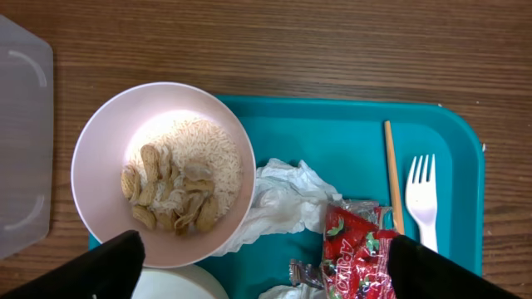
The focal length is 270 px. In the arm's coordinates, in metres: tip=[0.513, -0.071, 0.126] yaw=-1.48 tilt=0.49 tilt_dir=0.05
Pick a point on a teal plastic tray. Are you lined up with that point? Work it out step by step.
Teal plastic tray: at (326, 132)
Going straight down, the gripper lands at: (262, 201)
Offset right in the image ≈ 0.051 m
Offset up in the image ≈ 0.053 m
Image right, in the arm's axes = (cos(yaw), sin(yaw)) = (cos(-1.48), sin(-1.48)) = (0.091, -0.996)
Image up, in the arm's axes = (-sin(yaw), cos(yaw)) = (0.996, 0.091)
Move = offset right × image right + offset up × image up = 0.051 × (0.091, -0.996) + 0.053 × (0.996, 0.091) = (0.057, -0.046) m
New position = tip + move = (0.513, -0.071) + (0.057, -0.046) = (0.570, -0.117) m
Length of the move = √(0.057² + (-0.046)²) = 0.073 m
Lined up (within 0.02 m)? 0.073 ≥ 0.02, so no
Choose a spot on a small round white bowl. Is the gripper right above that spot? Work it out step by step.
Small round white bowl: at (150, 100)
Going straight down, the gripper lands at: (262, 201)
Offset right in the image ≈ -0.080 m
Offset up in the image ≈ 0.072 m
Image right, in the arm's axes = (cos(yaw), sin(yaw)) = (cos(-1.48), sin(-1.48)) = (0.091, -0.996)
Image up, in the arm's axes = (-sin(yaw), cos(yaw)) = (0.996, 0.091)
Move = offset right × image right + offset up × image up = -0.080 × (0.091, -0.996) + 0.072 × (0.996, 0.091) = (0.064, 0.086) m
New position = tip + move = (0.513, -0.071) + (0.064, 0.086) = (0.577, 0.015) m
Length of the move = √(0.064² + 0.086²) = 0.107 m
Lined up (within 0.02 m)? 0.107 ≥ 0.02, so no
